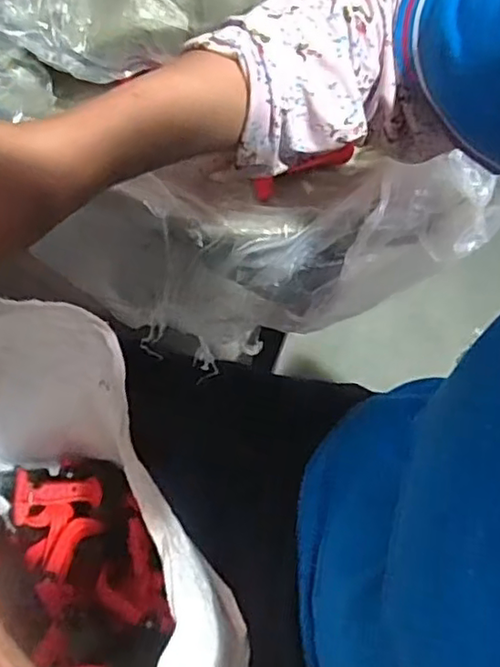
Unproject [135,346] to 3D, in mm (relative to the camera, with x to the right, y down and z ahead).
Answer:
(-109, 10, 589)

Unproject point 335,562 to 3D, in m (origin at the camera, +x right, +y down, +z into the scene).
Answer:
(0.052, 0.138, 0.418)

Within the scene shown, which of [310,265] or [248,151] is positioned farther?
[310,265]

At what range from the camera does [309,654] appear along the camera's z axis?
45.1 centimetres

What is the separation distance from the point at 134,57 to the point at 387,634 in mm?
427

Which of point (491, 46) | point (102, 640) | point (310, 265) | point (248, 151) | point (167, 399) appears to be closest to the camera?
point (491, 46)

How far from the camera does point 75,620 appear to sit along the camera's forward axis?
25.73 inches

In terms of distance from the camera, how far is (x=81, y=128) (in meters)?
0.238

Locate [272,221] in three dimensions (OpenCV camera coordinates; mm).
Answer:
(17, -88, 471)

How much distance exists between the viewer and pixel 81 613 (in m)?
0.656

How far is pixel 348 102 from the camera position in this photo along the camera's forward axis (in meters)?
0.298

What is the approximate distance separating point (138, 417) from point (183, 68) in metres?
0.388

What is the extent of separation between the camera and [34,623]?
65.1cm

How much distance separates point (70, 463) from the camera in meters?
0.701

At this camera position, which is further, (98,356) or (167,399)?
(167,399)

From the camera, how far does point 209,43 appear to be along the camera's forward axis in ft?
0.873

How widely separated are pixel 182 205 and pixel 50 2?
18.3 cm

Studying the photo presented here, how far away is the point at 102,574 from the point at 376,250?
0.449 metres

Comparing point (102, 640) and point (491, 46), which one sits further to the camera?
point (102, 640)

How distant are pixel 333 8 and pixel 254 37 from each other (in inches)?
1.77

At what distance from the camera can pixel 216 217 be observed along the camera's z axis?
1.514 feet

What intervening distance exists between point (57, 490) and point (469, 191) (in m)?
0.499

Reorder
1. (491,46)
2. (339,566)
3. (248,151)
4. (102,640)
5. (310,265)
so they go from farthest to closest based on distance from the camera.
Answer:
(102,640), (310,265), (339,566), (248,151), (491,46)
